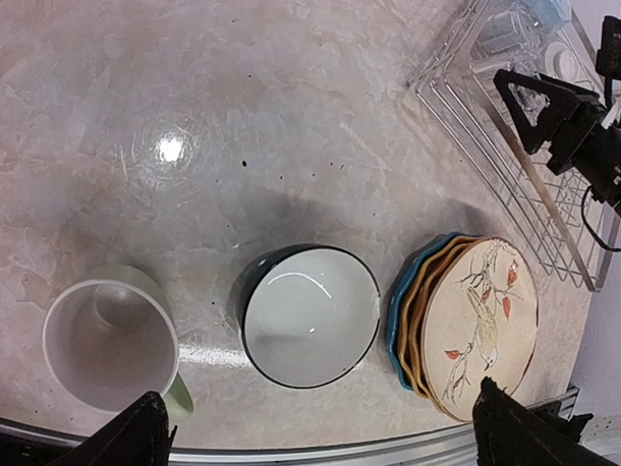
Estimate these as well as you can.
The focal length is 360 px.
[request] I'd like to know which is nearer the camera: point (368, 452) or point (265, 54).
[reply] point (265, 54)
[request] Find the distance between point (573, 215) and the camera. Use millimetres.
[reply] 518 millimeters
[request] For this photo, is point (166, 364) or point (296, 189) closer to the camera?
[reply] point (166, 364)
[request] camera to point (542, 140) longer than camera to point (307, 83)? (yes/no)
[reply] no
[request] Length of the straight line joining point (296, 189) and point (307, 83)? Use millimetres.
[reply] 100 millimeters
[request] So how far is point (265, 54) from point (542, 140)? Use millimetres.
[reply] 248 millimeters
